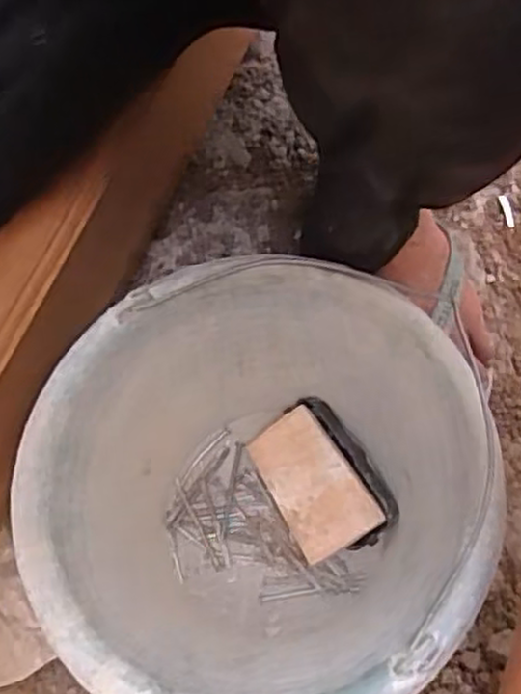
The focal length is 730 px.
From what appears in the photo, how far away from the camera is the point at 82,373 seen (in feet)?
1.41

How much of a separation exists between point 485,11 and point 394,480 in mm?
384

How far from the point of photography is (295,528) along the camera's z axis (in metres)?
0.52

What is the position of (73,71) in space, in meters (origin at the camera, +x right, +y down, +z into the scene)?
(-0.104, -0.157, 0.426)

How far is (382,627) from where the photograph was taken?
41.7 centimetres

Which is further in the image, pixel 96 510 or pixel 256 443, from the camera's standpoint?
pixel 256 443

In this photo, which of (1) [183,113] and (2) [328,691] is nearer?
(2) [328,691]

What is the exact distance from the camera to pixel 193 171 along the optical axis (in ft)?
2.25

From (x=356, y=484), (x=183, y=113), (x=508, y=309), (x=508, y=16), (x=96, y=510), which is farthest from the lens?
(x=183, y=113)

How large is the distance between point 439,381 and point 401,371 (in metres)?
0.04

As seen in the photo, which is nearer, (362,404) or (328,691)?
(328,691)

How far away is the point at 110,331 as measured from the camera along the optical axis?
0.44 metres

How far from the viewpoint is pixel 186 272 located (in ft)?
1.46

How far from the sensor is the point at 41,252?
0.50 meters

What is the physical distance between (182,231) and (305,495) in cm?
26.8

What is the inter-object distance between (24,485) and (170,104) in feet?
1.35

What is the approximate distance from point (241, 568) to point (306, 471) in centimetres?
8.3

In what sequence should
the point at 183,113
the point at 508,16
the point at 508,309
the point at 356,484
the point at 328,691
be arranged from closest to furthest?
1. the point at 508,16
2. the point at 328,691
3. the point at 356,484
4. the point at 508,309
5. the point at 183,113

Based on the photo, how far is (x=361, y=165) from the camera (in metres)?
0.30

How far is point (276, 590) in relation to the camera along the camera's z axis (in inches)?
20.57

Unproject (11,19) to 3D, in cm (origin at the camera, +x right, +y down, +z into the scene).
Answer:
(-13.5, -18.1, 41.7)

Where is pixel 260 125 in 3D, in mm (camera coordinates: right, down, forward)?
(2, -212, 698)

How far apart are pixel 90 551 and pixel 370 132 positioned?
0.926 feet
